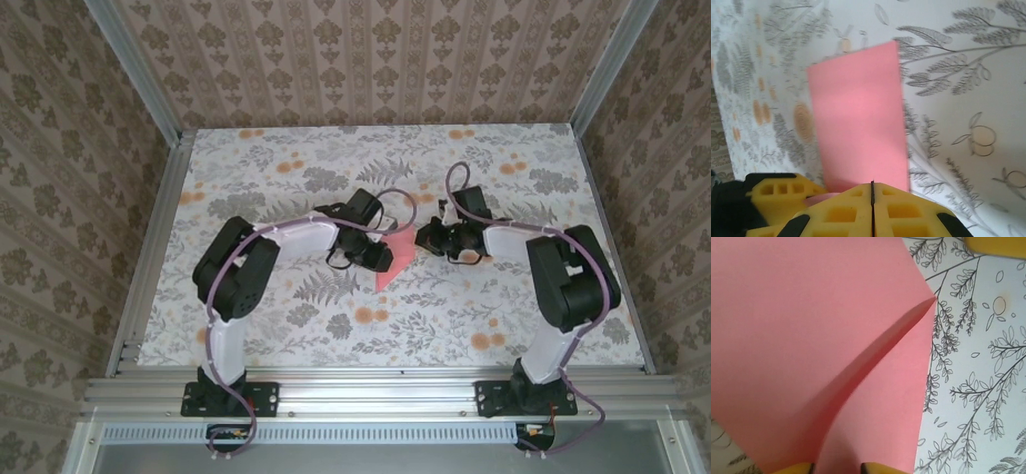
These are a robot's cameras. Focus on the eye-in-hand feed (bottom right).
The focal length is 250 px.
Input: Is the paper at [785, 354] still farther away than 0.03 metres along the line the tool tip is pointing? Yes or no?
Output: No
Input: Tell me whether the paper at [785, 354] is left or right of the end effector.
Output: Left
